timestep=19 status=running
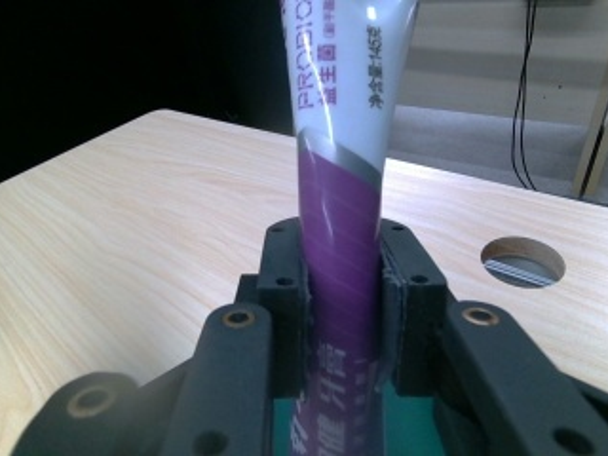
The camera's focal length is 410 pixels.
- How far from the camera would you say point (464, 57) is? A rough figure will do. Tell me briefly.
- 1.3 m from the camera.
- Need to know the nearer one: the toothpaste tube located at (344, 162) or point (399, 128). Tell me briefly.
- The toothpaste tube located at (344, 162), by the look of it.
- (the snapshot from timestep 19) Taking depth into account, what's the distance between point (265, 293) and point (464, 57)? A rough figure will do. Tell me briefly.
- Somewhere around 1.4 m.
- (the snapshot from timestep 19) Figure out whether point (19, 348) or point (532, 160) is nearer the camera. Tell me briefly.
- Point (19, 348), I think.
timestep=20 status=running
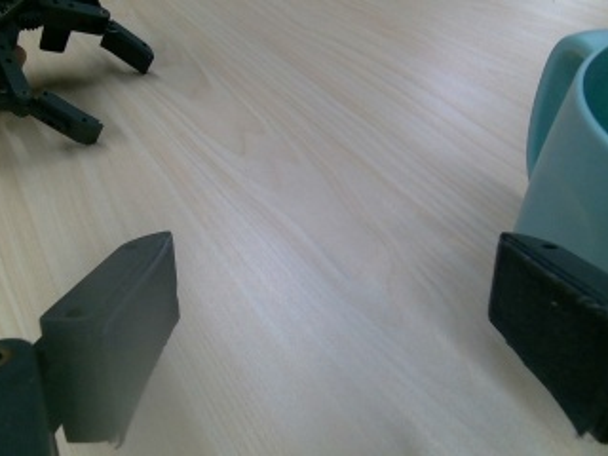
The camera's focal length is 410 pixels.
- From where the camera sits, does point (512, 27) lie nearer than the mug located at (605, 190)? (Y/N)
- N
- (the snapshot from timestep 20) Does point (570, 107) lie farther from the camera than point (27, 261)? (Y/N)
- N
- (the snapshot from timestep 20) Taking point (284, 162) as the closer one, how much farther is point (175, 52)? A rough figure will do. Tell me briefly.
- Approximately 0.1 m.
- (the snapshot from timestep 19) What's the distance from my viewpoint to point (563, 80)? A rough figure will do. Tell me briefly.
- Looks like 1.1 m.
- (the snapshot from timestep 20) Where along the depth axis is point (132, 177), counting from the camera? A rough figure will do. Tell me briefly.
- Approximately 0.3 m.
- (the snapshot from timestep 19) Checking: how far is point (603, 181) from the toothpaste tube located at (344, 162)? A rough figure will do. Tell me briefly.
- Looks like 1.5 m.
